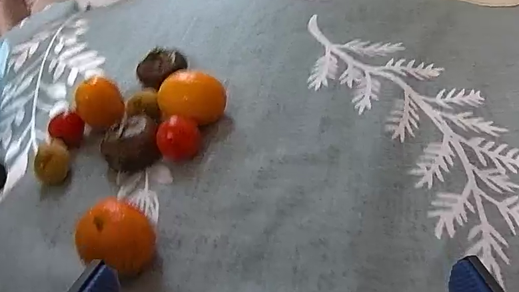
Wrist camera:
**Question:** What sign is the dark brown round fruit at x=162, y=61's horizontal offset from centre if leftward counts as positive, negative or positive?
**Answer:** positive

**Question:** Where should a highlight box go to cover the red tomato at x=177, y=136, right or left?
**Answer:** left

